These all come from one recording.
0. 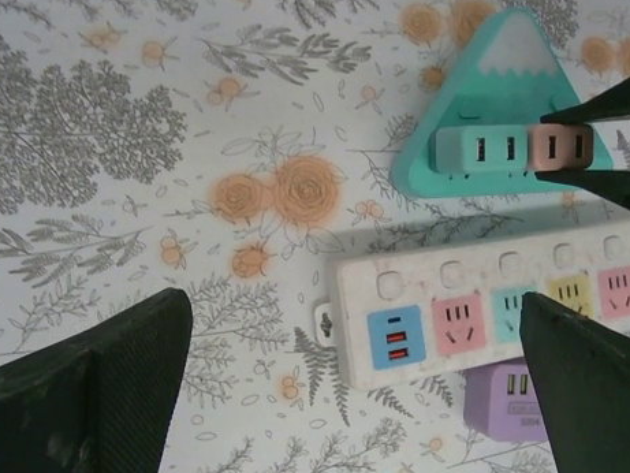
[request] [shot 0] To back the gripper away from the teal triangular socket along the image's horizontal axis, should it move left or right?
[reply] Left.
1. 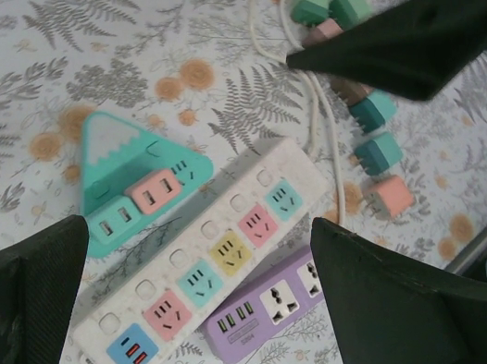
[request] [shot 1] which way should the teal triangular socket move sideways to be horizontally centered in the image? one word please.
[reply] Right.
